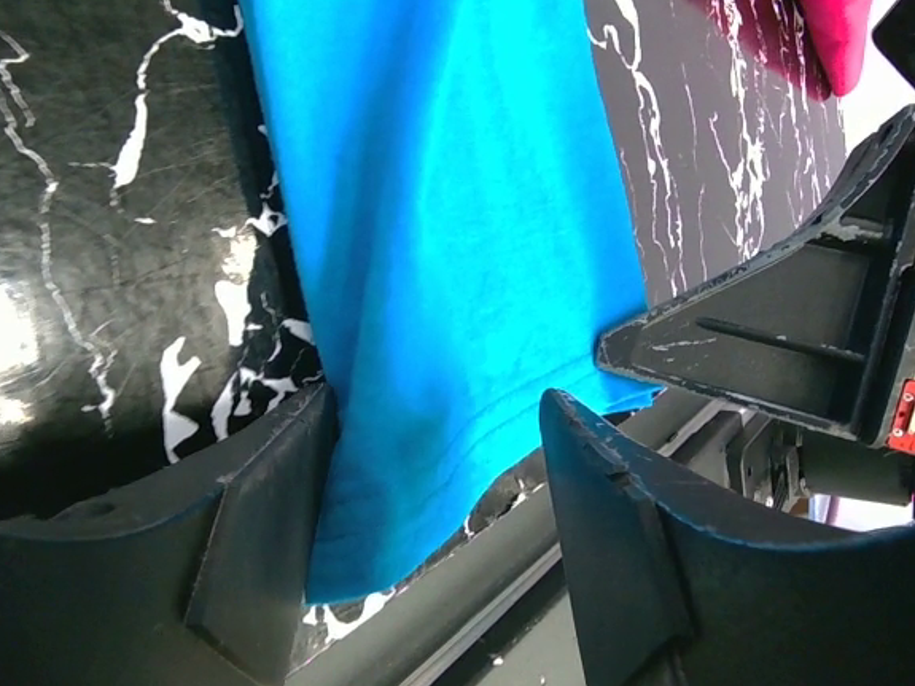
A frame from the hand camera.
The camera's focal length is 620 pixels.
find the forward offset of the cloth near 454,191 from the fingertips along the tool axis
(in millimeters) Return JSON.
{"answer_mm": 60}
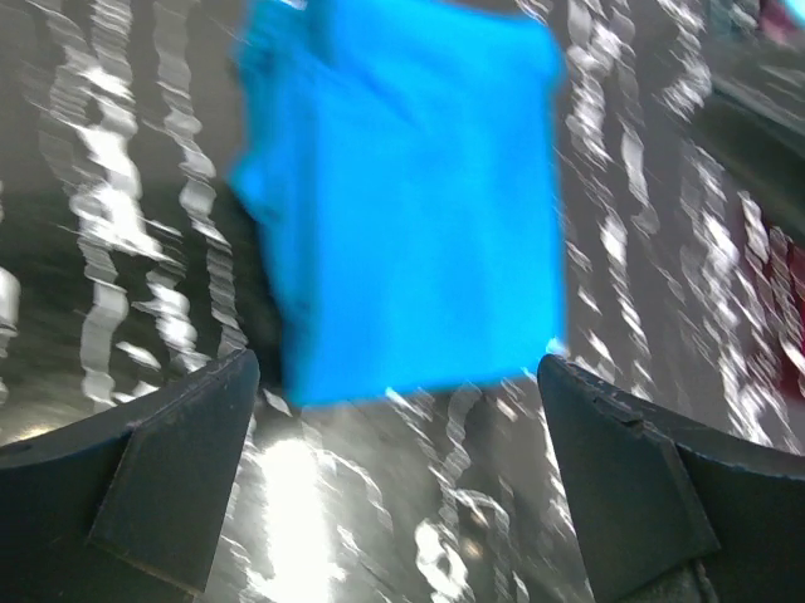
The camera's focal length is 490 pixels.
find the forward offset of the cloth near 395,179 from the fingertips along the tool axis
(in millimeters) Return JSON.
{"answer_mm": 115}
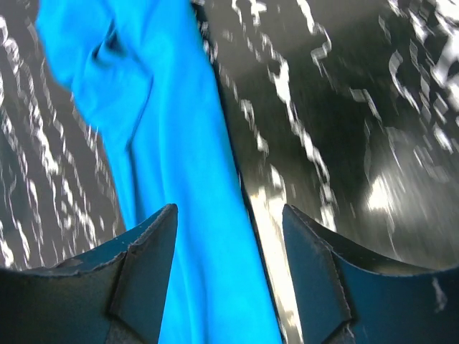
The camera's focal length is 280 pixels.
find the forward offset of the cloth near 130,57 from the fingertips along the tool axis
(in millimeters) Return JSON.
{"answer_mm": 178}
